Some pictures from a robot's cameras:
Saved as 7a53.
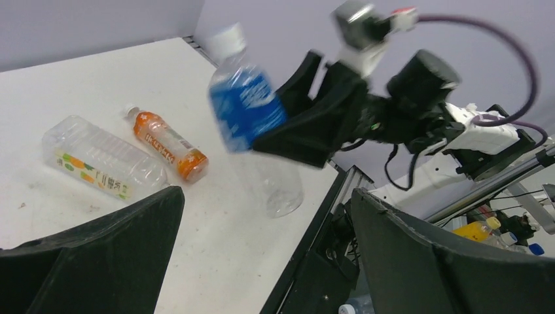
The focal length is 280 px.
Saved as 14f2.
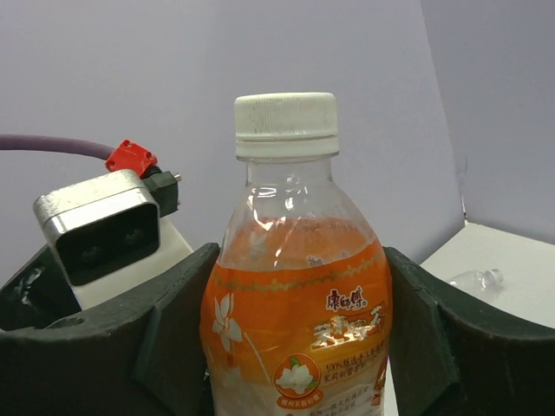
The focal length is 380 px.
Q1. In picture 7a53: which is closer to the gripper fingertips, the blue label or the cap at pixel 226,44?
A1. the blue label

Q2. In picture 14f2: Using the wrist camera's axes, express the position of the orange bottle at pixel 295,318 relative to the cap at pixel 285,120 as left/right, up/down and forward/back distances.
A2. 0.003 metres right, 0.051 metres down, 0.004 metres back

